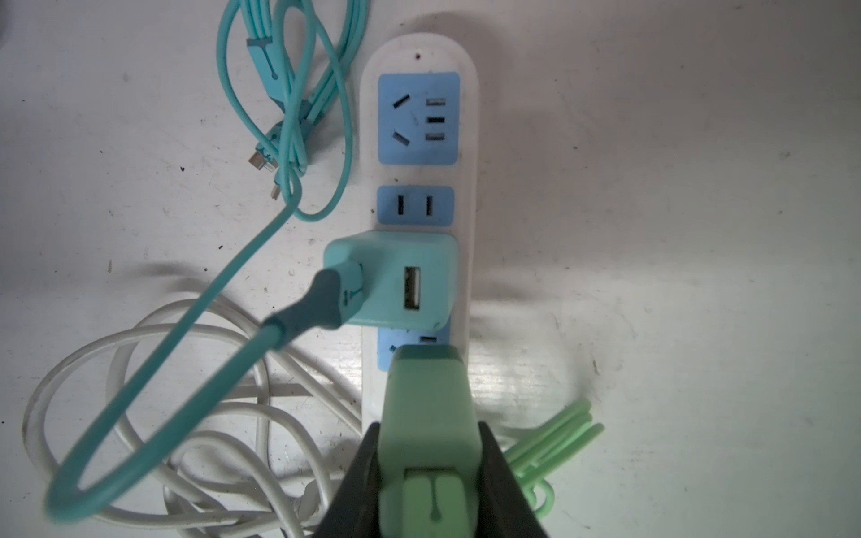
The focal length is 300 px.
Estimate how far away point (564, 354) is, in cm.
16.2
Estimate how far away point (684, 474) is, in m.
0.16
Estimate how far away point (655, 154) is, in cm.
14.1
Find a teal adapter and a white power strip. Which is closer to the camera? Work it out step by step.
Teal adapter: at (408, 262), depth: about 8.9 cm
White power strip: at (417, 53), depth: about 12.2 cm
Compare the depths: 8.9 < 12.2
Closer to the camera: teal adapter
